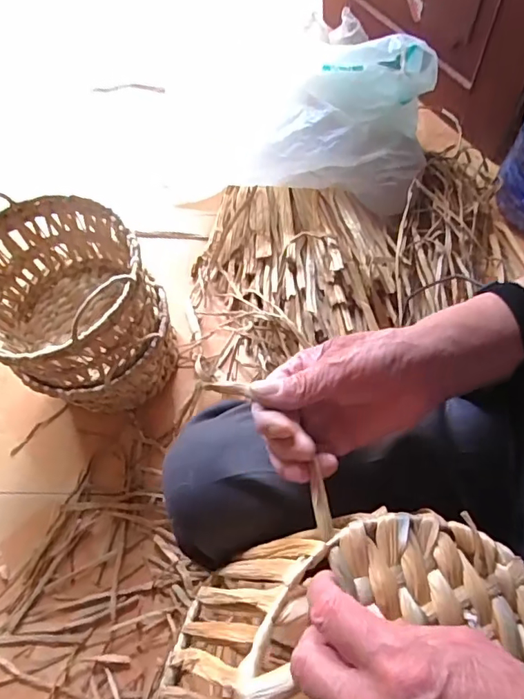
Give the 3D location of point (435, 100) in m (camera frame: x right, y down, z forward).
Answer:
(0.392, -0.561, 1.068)

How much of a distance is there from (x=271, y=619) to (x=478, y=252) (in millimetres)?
855

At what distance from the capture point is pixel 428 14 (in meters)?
1.00

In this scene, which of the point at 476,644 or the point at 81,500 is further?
the point at 81,500

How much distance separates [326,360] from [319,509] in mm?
98

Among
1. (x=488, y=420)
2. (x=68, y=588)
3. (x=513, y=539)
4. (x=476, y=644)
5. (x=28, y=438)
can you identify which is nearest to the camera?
(x=476, y=644)

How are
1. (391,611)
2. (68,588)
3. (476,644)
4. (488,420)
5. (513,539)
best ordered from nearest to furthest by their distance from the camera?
(476,644) → (391,611) → (513,539) → (488,420) → (68,588)

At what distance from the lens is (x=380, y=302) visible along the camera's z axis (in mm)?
924

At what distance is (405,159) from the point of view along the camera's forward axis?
3.097ft

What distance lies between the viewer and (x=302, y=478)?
1.051 ft

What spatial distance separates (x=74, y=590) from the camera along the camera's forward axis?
0.81 metres

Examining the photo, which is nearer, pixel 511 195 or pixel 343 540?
pixel 343 540

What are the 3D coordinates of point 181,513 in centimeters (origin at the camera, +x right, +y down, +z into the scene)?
(-6.3, 13.0, 40.1)

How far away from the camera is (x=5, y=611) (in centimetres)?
80.9

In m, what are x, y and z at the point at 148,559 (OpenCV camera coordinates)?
(-0.179, 0.337, 0.814)

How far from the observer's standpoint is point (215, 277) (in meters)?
1.00

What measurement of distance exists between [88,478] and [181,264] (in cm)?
45.1

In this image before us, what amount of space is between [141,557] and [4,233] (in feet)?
1.79

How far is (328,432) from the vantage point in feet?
1.21

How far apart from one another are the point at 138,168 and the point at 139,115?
0.595 feet

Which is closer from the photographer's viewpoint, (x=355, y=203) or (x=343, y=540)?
(x=343, y=540)

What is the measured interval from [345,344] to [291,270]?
0.61 metres

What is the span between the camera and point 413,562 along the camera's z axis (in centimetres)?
31.7
